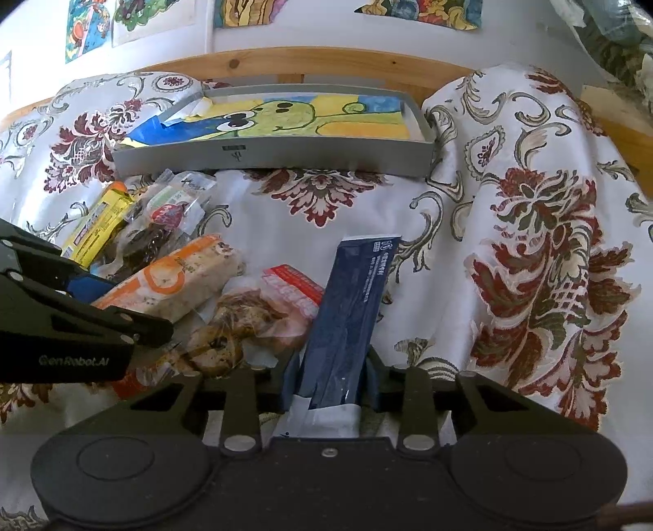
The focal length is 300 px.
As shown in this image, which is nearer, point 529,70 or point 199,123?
point 529,70

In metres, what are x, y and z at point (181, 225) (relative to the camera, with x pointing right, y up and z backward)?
(-0.118, 0.044, -0.219)

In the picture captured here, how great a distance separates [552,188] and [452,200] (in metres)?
0.090

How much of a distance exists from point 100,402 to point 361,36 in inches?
25.21

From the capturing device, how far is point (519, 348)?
13.0 cm

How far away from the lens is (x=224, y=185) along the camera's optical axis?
10.47 inches

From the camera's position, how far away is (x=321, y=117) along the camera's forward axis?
1.254 ft

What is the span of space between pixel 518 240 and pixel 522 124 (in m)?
0.145

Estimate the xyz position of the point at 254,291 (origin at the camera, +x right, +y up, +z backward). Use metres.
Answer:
(-0.046, -0.006, -0.182)

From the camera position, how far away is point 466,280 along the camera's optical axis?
0.154 metres

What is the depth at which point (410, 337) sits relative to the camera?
17.3 centimetres

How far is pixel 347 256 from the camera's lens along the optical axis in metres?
0.177

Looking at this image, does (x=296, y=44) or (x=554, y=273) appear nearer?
(x=554, y=273)

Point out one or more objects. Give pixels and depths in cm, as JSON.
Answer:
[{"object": "dark blue packet", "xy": [350, 302], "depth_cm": 15.1}, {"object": "grey tray", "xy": [277, 155], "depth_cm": 25.9}, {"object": "wooden headboard", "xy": [309, 61], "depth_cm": 42.6}]

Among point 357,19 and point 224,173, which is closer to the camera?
point 224,173

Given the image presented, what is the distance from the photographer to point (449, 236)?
23.1cm

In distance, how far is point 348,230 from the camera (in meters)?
0.232

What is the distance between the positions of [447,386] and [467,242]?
121 mm
